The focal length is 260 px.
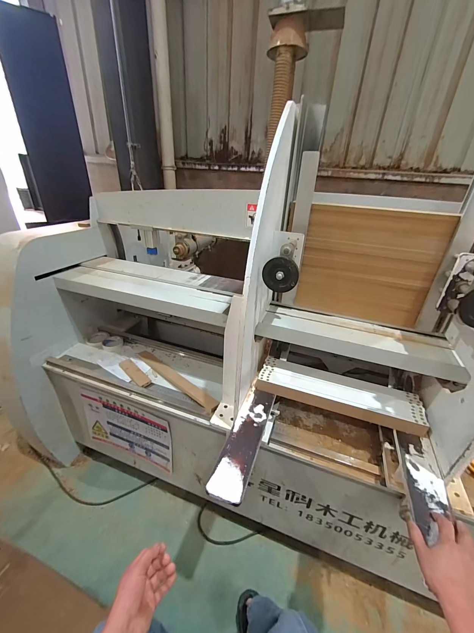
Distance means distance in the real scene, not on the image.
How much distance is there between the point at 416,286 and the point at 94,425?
1.204 meters

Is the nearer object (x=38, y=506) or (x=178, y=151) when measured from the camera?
(x=38, y=506)

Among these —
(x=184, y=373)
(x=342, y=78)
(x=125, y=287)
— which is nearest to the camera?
(x=125, y=287)

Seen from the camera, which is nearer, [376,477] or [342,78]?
[376,477]

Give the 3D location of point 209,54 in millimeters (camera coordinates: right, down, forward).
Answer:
(-209, -1990, 1989)

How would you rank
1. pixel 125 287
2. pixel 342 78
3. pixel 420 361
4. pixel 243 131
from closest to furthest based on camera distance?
pixel 420 361 < pixel 125 287 < pixel 342 78 < pixel 243 131

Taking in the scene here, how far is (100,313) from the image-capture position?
1.157m

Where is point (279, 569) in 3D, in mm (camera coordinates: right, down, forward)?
(149, 876, 906)

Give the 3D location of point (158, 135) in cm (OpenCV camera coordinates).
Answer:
(-64.4, -148.0, 214.5)

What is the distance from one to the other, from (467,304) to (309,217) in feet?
1.261

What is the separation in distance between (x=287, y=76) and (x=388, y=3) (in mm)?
813

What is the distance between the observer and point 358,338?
2.225 feet

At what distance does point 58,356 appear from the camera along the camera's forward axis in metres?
0.999

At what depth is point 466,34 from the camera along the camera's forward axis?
5.328 feet

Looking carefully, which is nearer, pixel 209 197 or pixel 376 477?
pixel 376 477

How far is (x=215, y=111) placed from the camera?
7.087 feet

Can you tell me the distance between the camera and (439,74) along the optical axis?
1.735 metres

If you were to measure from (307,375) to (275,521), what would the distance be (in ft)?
1.903

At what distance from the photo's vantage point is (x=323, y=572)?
0.913 m

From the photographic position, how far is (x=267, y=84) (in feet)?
6.407

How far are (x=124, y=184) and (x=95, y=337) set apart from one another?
5.148 ft

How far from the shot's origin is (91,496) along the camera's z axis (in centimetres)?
108.7

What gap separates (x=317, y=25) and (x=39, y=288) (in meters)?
2.098
